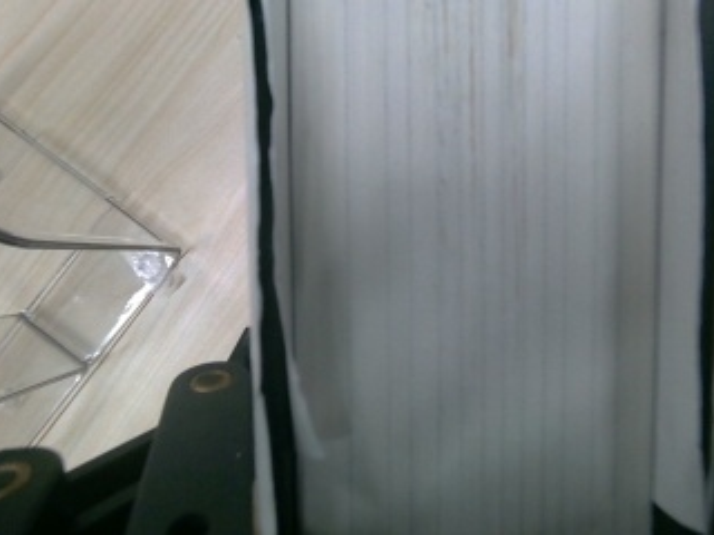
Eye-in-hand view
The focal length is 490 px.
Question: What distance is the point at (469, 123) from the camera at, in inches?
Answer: Approximately 2.4 inches.

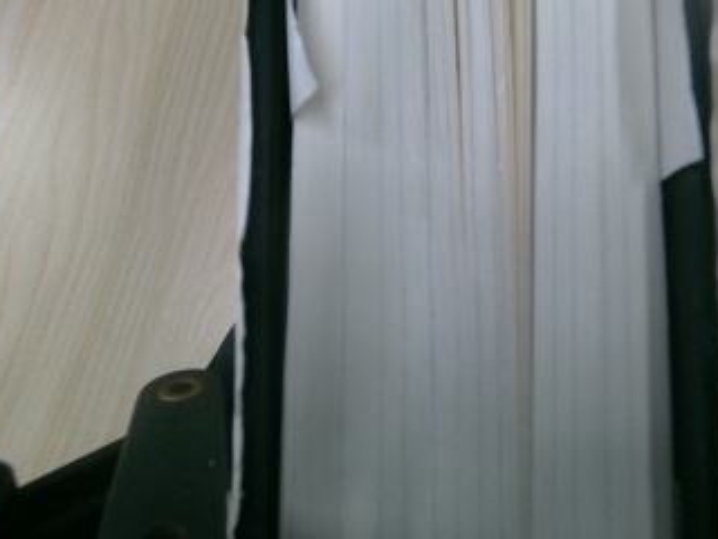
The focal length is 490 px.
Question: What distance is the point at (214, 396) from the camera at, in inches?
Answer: Approximately 2.7 inches.

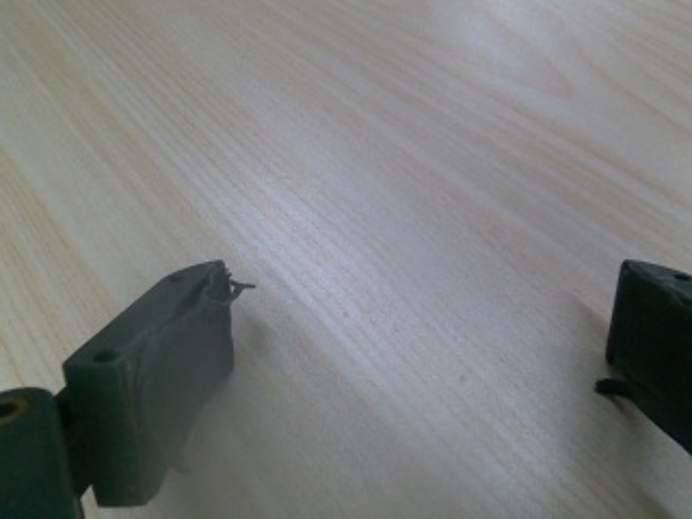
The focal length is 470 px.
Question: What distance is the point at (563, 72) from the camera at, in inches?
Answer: Approximately 5.5 inches.

